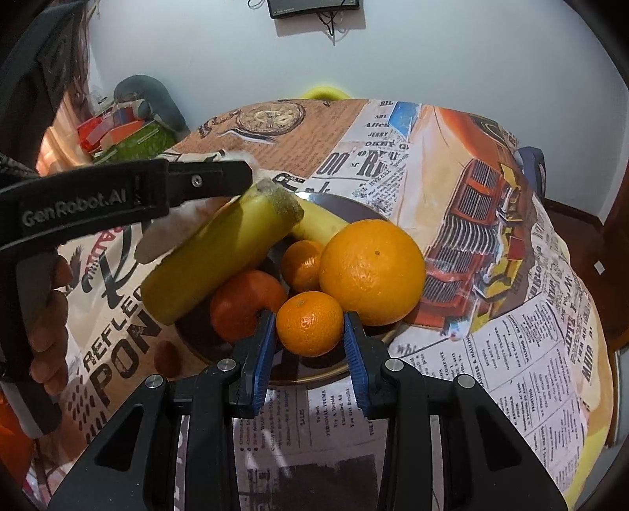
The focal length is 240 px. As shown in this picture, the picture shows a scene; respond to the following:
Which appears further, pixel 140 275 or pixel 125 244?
pixel 125 244

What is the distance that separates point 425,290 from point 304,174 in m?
0.216

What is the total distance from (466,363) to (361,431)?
77 mm

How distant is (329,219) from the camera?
0.613ft

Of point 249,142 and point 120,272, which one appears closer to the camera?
point 120,272

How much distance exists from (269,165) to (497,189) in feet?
1.005

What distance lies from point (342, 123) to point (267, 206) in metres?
0.336

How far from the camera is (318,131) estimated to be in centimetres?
36.4

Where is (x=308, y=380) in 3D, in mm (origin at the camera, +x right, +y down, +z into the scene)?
(0, 64, 119)

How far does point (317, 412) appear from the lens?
120 mm

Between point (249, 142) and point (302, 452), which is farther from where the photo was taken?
point (249, 142)

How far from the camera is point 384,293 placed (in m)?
0.119

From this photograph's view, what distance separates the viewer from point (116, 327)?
0.173 m

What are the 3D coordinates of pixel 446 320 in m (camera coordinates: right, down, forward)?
(0.094, 0.040, 0.141)

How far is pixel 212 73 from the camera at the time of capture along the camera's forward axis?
957 millimetres

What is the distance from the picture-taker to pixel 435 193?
22.4 cm

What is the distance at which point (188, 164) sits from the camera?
91 millimetres

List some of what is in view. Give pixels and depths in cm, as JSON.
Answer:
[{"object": "mandarin", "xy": [309, 322], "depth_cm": 10.3}]
